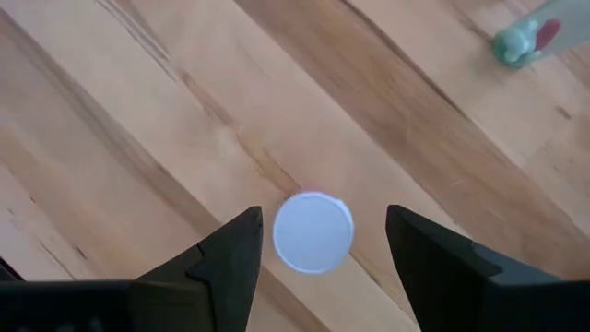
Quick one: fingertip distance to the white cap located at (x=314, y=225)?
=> 0.016 meters
